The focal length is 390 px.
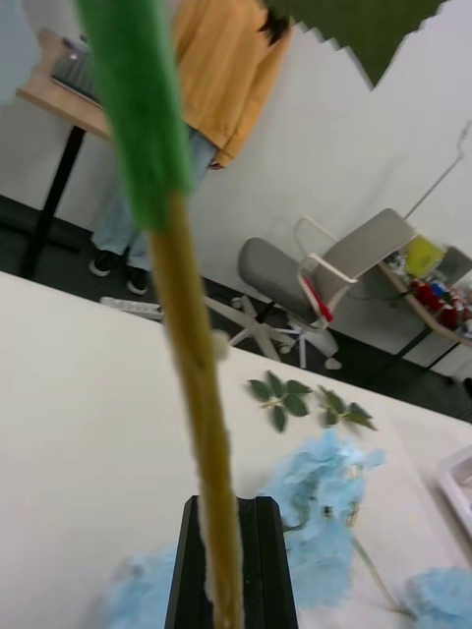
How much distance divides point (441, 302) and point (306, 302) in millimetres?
827

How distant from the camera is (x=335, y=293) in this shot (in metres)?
1.694

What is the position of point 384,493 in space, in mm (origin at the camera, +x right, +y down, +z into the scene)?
(235, 280, 596)

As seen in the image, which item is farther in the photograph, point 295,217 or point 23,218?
point 295,217

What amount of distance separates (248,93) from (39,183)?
1052 mm

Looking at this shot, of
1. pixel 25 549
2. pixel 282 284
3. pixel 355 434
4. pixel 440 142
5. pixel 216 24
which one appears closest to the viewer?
pixel 25 549

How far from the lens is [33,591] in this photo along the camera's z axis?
277 millimetres

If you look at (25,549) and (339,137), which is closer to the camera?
(25,549)

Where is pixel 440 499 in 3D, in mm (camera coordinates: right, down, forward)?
(365, 329, 676)

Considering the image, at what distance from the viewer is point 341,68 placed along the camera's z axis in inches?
69.92

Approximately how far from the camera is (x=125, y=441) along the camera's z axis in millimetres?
410

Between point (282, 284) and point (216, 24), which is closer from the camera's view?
point (216, 24)

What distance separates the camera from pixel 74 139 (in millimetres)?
1341

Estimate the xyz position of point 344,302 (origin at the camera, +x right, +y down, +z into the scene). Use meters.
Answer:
(0.797, -0.090, 2.777)

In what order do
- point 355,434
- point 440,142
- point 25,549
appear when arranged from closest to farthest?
point 25,549, point 355,434, point 440,142

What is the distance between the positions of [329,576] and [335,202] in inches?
84.50

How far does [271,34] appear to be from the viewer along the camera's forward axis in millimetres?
1480

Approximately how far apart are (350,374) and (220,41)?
201.9 cm

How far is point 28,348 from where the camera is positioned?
427 mm

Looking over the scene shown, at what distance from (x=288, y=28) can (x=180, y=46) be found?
436mm

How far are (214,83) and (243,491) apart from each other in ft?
5.031

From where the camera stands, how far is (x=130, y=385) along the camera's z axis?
0.471 m

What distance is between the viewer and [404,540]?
0.544 m
